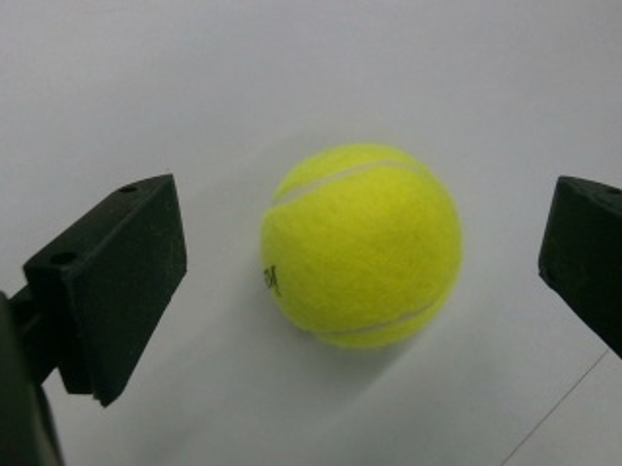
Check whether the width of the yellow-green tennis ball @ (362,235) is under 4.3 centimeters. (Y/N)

N

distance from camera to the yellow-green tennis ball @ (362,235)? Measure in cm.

11.0 centimeters

